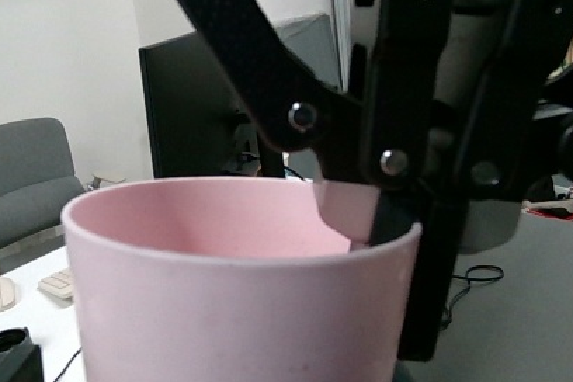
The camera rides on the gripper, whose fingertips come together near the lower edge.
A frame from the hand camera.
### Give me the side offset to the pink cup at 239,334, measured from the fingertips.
right 11 millimetres

